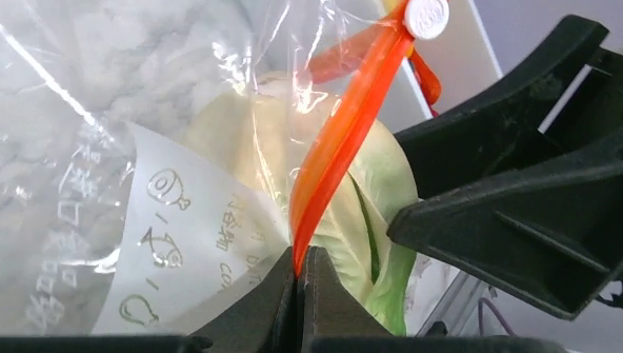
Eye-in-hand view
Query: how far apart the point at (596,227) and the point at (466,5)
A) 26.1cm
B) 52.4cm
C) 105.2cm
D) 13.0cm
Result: B
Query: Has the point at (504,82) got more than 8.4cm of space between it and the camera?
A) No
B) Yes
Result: B
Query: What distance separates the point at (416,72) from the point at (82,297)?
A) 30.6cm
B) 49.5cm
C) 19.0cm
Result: B
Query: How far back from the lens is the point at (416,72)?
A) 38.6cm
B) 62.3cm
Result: B
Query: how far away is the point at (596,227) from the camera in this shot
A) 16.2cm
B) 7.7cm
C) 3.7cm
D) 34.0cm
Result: A
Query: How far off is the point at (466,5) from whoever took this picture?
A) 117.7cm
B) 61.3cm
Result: B
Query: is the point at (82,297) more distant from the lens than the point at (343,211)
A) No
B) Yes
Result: B
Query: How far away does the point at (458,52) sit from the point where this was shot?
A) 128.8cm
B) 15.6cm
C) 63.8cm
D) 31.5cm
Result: C
